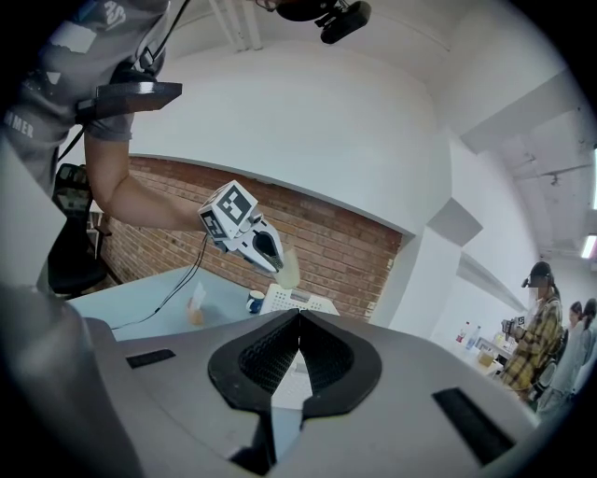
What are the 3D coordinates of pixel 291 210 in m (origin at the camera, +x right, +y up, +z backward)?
(-0.049, 0.185, -0.833)

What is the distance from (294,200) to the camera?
830mm

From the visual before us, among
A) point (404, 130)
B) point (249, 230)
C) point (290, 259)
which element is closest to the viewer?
point (249, 230)

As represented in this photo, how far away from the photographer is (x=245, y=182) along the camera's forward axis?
826mm

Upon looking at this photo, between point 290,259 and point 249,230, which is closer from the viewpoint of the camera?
point 249,230

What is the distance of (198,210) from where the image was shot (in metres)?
0.22

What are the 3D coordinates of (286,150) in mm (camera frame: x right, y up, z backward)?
(-69, 486, -679)

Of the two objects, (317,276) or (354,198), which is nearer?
(354,198)

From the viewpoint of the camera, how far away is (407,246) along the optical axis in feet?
2.47

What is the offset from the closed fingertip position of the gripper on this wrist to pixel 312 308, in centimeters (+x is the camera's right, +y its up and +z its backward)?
(5.7, -22.1, -43.7)

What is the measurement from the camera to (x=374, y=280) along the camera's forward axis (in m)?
0.84

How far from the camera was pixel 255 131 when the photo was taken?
0.68 m

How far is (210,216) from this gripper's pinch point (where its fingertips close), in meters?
0.19

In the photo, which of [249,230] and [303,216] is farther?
[303,216]

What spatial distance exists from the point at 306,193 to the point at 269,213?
25.3 cm

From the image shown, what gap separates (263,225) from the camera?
0.30 m

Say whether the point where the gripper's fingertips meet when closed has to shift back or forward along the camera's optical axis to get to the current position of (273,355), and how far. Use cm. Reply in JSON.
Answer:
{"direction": "back", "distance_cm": 2.6}

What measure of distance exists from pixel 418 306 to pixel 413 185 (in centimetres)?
71.8

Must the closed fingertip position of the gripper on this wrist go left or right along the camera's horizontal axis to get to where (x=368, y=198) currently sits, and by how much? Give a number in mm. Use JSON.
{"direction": "right", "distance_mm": 370}

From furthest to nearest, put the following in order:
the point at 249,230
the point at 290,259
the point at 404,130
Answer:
the point at 404,130, the point at 290,259, the point at 249,230

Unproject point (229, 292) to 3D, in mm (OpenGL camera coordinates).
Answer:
(-387, -284, -712)

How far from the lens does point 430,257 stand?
635 mm

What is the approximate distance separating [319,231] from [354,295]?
1.541 feet

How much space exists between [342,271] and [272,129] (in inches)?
37.00

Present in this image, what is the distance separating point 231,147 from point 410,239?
1.20m

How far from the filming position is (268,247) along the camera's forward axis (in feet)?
1.04

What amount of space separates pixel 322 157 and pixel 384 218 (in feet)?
1.53
